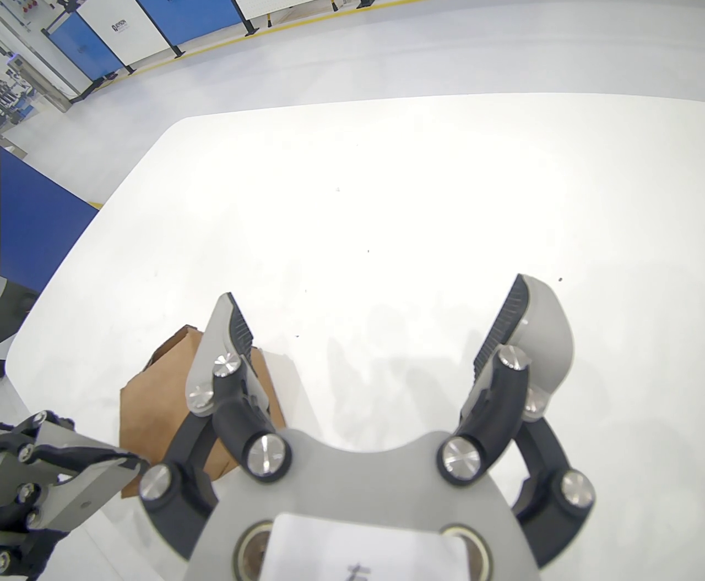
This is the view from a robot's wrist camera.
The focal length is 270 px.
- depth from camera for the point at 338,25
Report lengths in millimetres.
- 2394 mm
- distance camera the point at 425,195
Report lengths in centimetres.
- 29.4 cm
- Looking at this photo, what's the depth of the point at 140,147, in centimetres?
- 237.8 cm
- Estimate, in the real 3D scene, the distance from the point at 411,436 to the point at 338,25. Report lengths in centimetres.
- 339.0 cm
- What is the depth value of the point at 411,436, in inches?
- 7.7 in
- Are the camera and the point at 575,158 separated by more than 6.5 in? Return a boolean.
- True
